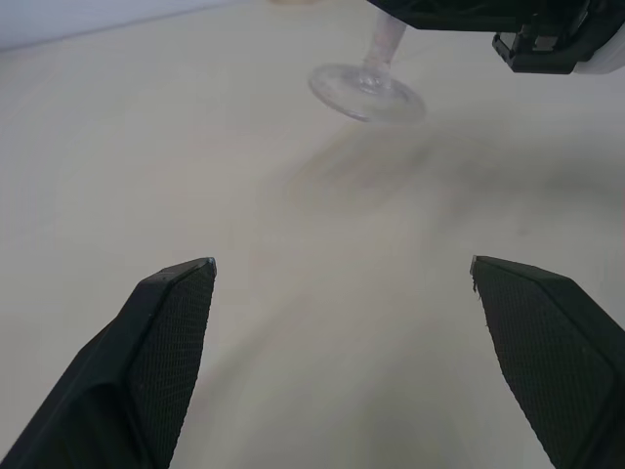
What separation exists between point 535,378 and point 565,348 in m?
0.011

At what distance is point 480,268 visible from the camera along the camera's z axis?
10.0 centimetres

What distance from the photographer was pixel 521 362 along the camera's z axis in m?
0.080

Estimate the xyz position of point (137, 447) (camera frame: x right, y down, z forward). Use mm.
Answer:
(-29, 35, 63)

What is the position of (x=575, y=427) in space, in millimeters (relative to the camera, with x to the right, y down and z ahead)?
(45, 32, 64)

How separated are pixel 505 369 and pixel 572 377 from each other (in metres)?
0.022

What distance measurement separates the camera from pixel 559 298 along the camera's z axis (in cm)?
7.1

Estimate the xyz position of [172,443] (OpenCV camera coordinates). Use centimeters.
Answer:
(-2.7, 3.9, 7.2)

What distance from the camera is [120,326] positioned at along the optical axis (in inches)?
2.59

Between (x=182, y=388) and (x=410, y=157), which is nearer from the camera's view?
(x=182, y=388)

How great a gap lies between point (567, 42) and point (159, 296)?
0.183 meters

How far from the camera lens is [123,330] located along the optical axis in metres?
0.065

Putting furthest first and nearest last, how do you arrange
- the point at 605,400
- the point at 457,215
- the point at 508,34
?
the point at 457,215 > the point at 508,34 > the point at 605,400

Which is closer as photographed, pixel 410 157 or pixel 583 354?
pixel 583 354

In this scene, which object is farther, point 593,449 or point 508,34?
point 508,34

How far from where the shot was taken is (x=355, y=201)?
0.268m

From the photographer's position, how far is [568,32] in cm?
15.4

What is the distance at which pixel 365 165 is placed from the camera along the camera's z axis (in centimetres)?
29.8

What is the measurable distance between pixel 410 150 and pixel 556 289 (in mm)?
251

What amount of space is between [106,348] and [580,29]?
0.642 ft

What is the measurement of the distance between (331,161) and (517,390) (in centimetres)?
24.2

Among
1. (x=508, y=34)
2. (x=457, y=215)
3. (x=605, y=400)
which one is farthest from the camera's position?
(x=457, y=215)

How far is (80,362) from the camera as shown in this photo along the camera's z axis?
0.062 metres
